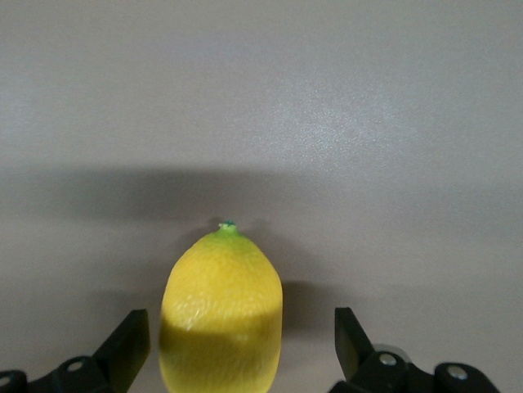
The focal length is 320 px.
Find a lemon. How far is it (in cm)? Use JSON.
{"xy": [221, 331], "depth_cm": 12.9}
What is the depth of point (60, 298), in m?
0.185
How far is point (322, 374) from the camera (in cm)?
19.2
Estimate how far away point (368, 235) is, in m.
0.182
